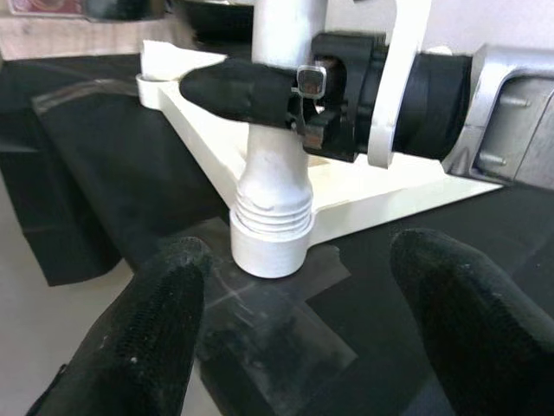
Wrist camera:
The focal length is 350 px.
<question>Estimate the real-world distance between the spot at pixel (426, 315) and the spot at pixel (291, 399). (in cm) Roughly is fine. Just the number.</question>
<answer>12</answer>
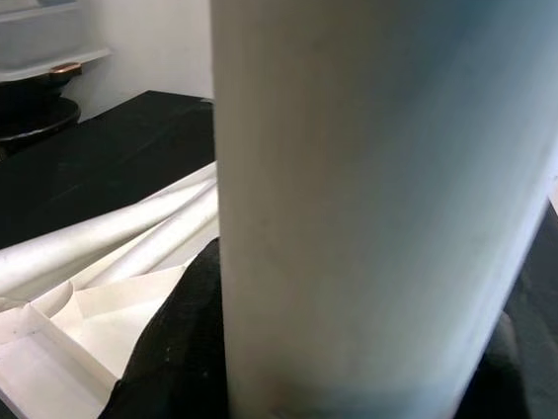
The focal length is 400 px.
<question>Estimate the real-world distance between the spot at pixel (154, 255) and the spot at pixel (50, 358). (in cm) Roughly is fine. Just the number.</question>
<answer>12</answer>
